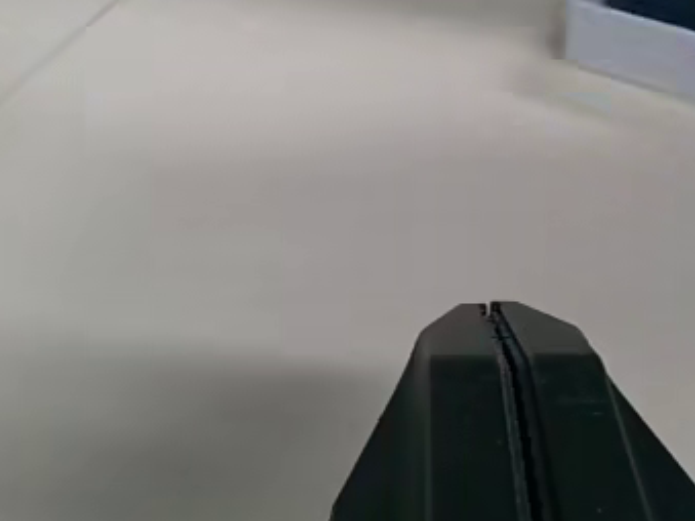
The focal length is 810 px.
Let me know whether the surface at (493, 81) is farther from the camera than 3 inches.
yes
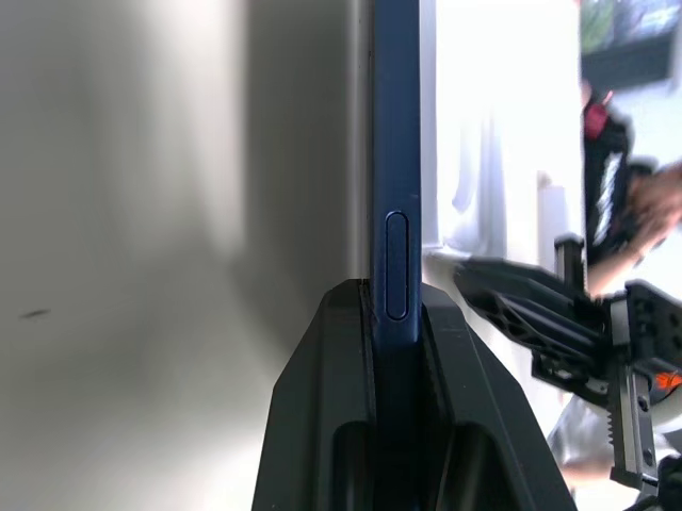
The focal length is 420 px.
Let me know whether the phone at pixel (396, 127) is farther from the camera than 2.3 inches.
yes
